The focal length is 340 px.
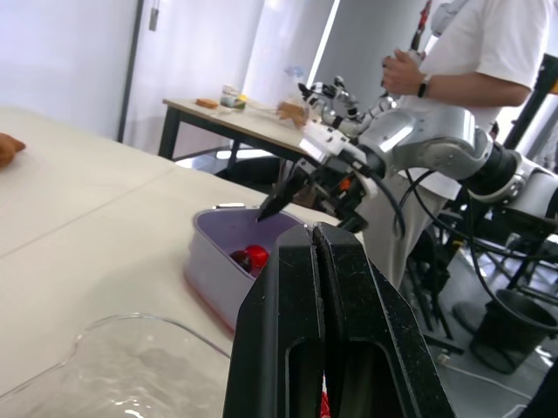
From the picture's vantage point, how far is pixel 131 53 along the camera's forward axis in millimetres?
1107

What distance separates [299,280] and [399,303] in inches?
0.76

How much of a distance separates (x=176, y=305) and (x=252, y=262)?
0.287ft

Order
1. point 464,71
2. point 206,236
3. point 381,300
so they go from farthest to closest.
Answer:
point 464,71
point 206,236
point 381,300

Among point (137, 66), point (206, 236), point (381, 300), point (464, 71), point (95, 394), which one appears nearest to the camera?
point (381, 300)

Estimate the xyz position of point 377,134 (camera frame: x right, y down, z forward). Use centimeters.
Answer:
(10.6, -8.1, 37.4)

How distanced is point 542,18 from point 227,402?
3.709 feet

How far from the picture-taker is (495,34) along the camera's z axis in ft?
2.80

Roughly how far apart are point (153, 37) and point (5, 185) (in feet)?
3.09

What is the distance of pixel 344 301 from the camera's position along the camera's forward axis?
2.45 inches

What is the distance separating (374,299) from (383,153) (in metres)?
0.32

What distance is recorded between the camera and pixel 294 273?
0.07 metres

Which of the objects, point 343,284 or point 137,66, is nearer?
point 343,284

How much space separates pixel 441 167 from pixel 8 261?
0.45 metres

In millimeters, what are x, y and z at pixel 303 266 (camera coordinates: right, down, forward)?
(5, 12, 70)

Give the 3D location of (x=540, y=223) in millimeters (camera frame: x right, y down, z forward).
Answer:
(272, 15, 354)

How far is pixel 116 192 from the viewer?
51.0 centimetres

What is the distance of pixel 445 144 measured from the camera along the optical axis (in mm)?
352

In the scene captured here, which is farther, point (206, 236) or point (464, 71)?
point (464, 71)

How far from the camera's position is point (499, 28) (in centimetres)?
85.0

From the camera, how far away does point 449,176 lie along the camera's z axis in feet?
1.27

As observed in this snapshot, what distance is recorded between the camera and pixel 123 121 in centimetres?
115.6

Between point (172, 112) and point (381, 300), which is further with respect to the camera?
point (172, 112)
